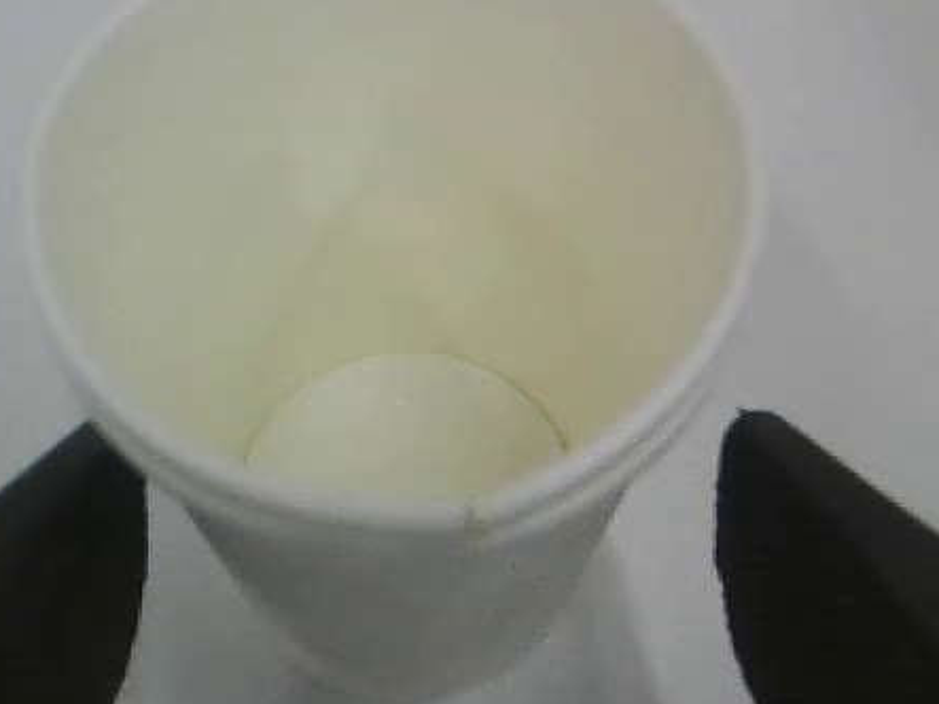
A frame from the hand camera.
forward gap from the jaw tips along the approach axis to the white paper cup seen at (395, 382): 6 cm
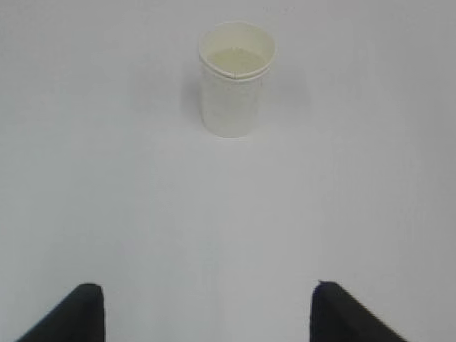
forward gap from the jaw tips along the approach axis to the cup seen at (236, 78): 31 cm
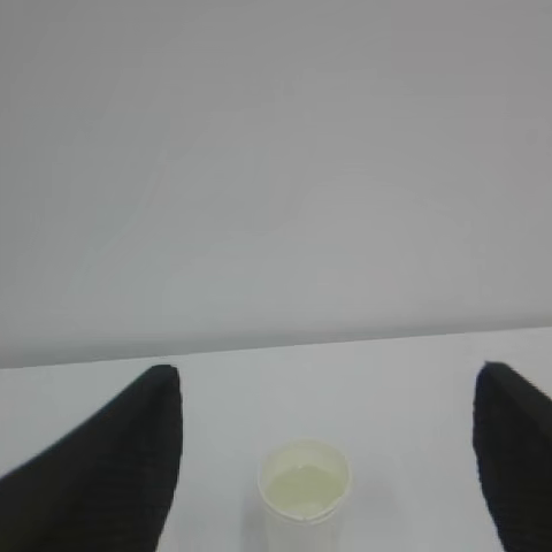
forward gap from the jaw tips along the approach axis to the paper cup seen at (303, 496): 22 cm
